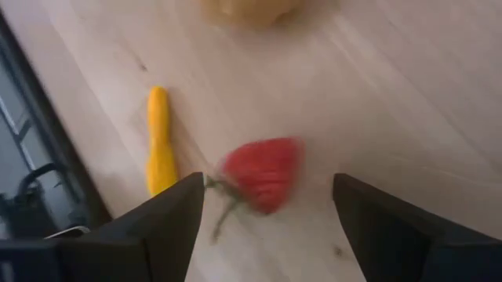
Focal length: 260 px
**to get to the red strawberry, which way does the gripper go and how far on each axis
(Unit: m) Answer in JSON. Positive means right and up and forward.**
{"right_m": -0.005, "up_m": 0.003, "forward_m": 0.003}

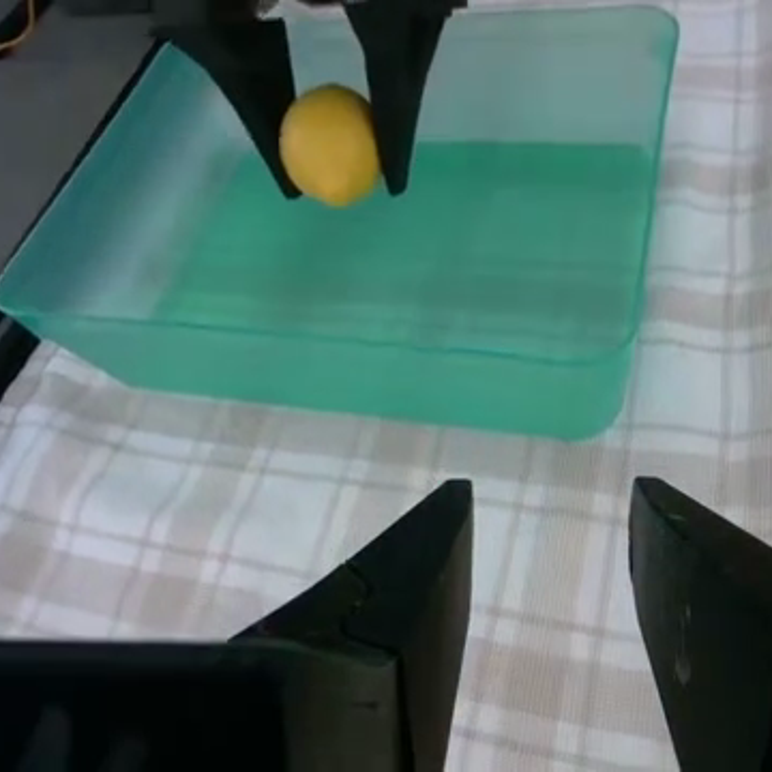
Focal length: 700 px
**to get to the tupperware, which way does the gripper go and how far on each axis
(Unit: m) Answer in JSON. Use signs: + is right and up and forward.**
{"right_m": -0.066, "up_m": 0.003, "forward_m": 0.245}

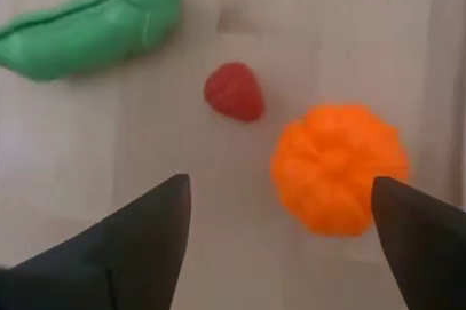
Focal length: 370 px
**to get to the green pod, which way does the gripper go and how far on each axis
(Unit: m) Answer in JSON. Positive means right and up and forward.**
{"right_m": -0.086, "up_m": 0.044, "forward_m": 0.070}

